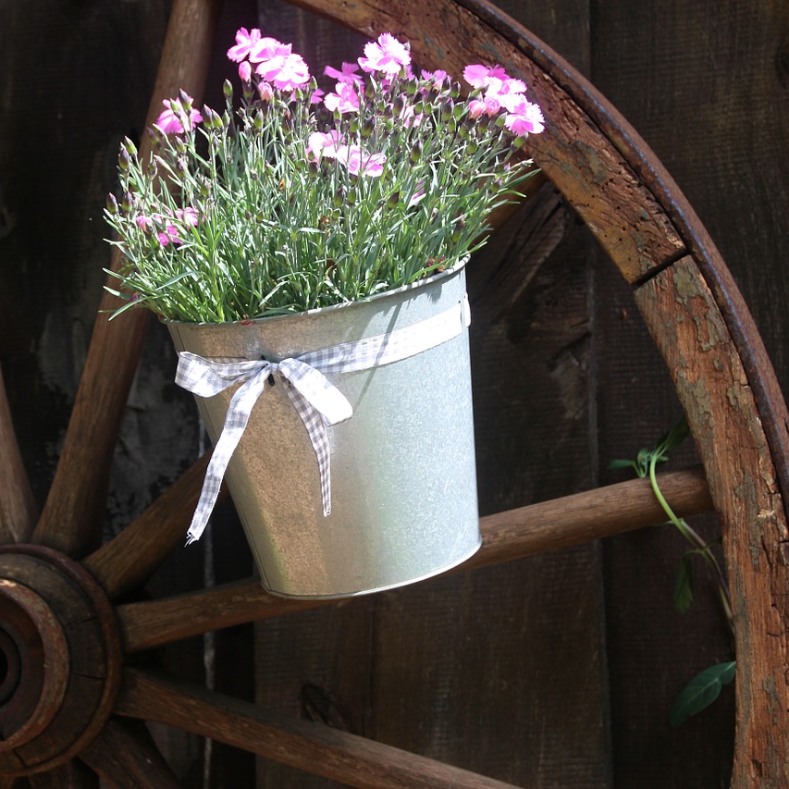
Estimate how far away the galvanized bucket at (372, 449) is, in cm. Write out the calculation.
Endpoints: (318, 309), (374, 593)
Actual size: about 15.8 cm
Apparent size = sqrt((374 - 318)^2 + (593 - 309)^2) = 289 px
Focal length: about 3250 px
Depth = focal length * actual size / apparent size = 3250 * 15.8 / 289 = 177.7 cm
